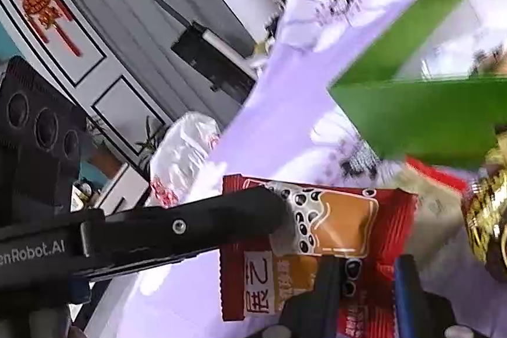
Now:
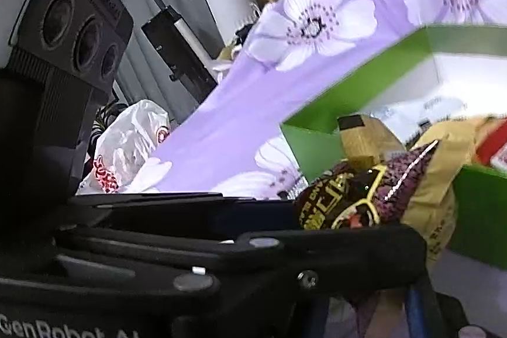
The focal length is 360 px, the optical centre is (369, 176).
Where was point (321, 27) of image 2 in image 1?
[349, 1]
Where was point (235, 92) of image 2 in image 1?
[278, 82]
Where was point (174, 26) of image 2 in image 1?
[202, 38]
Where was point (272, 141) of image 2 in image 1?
[326, 115]
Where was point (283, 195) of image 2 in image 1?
[346, 166]
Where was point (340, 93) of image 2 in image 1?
[383, 50]
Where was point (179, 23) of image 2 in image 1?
[206, 34]
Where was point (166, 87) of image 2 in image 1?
[207, 97]
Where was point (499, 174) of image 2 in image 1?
out of view
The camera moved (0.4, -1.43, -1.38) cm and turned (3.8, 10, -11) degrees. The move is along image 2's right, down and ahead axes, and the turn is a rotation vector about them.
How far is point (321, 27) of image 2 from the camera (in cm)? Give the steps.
Match in image 1: (349, 1)
Lens distortion: too large to triangulate
Depth by eye ≈ 61.8 cm
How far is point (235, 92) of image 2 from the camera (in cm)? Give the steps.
Match in image 1: (278, 82)
Lens distortion: too large to triangulate
Depth by eye ≈ 53.9 cm
